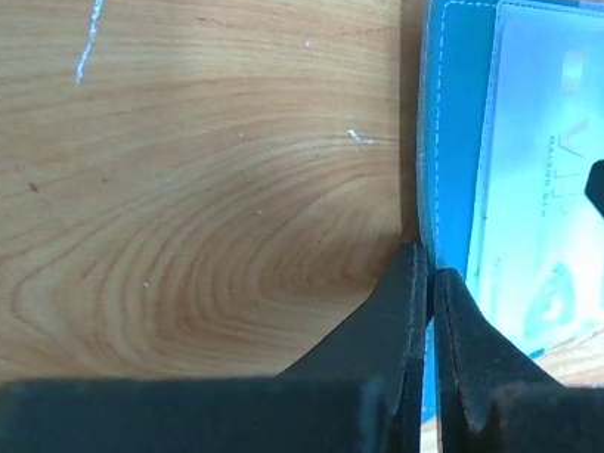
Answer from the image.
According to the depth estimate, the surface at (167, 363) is 12.2 cm from the camera.
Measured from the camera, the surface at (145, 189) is 11.4 cm away.
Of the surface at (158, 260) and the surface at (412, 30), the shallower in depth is the surface at (158, 260).
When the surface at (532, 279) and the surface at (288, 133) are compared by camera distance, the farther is the surface at (532, 279).
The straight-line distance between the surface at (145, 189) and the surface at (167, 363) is 3.2 cm.
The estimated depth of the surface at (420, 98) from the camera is 14.1 cm.
